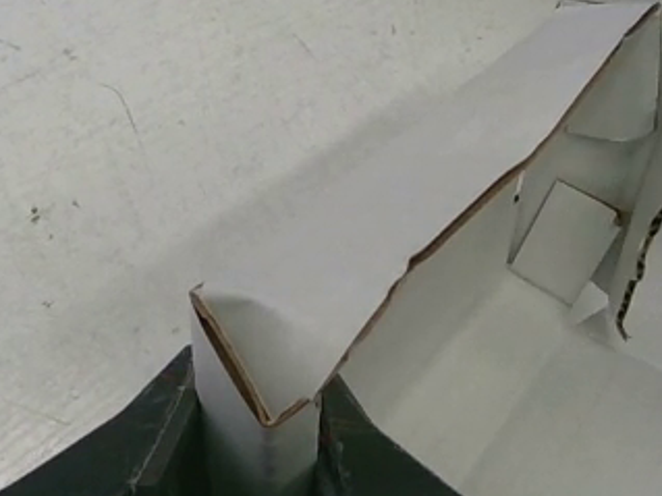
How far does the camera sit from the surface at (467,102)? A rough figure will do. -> 16 centimeters.
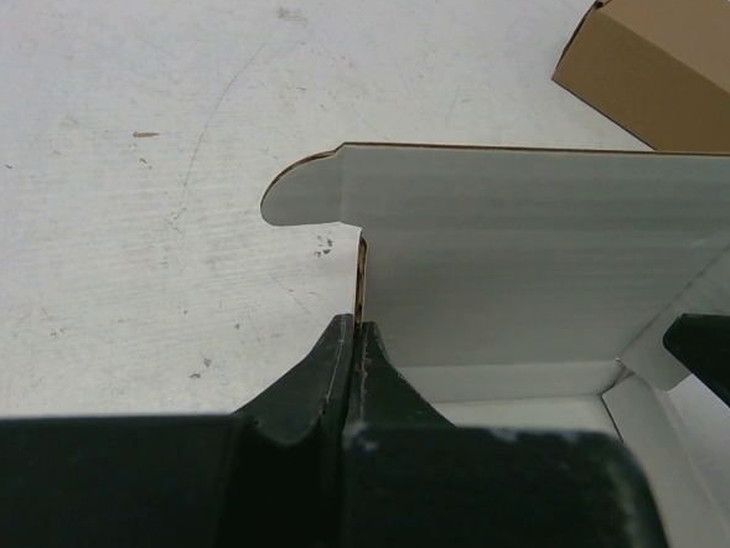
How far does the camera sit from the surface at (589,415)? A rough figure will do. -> 21 centimeters.
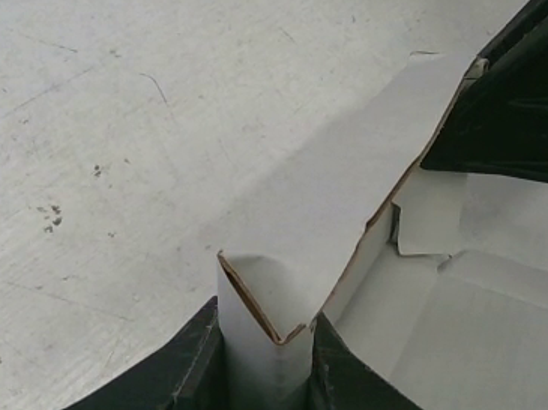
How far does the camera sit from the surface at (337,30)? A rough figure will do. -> 29 centimeters.
